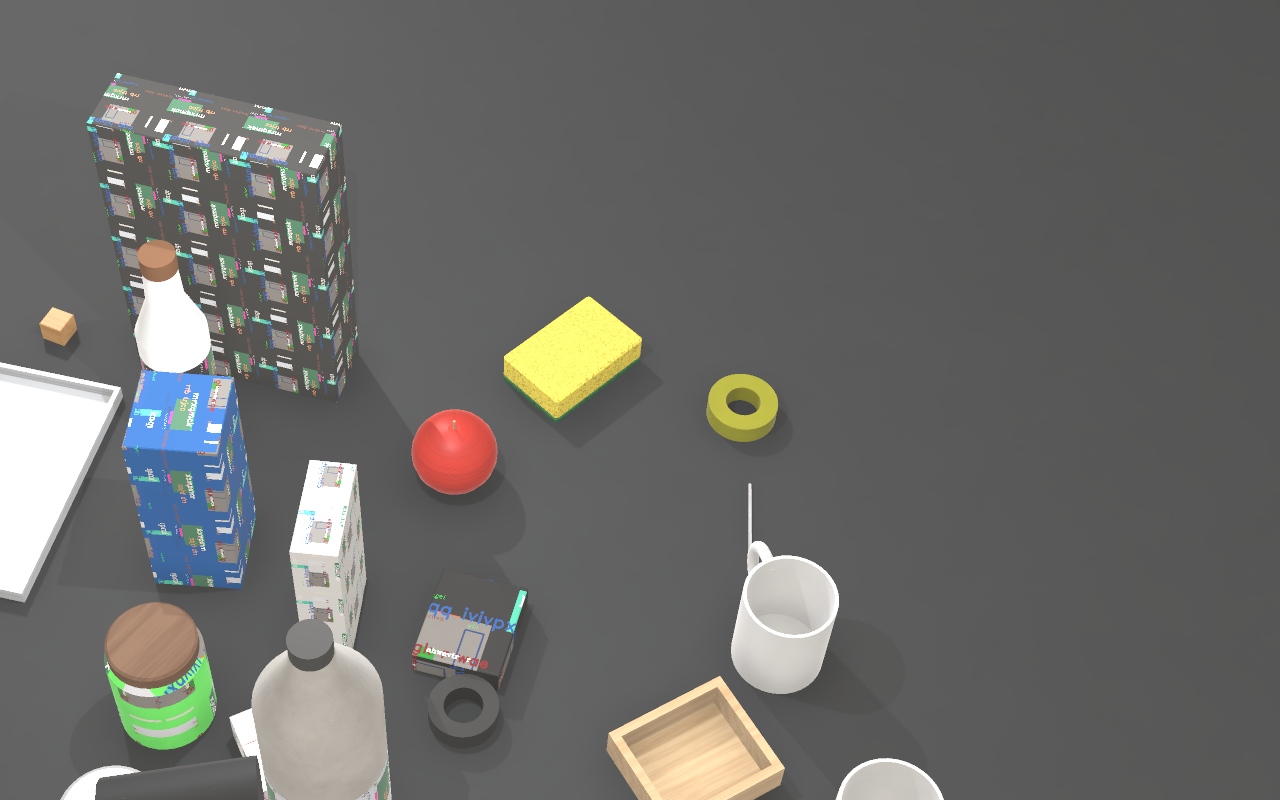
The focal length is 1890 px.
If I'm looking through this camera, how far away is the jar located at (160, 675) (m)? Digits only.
1.41

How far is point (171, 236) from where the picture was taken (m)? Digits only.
1.59

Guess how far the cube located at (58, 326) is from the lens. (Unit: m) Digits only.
1.72

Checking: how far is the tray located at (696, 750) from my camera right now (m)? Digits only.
1.53

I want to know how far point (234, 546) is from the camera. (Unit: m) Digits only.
1.54

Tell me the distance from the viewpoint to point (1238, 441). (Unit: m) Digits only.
1.77

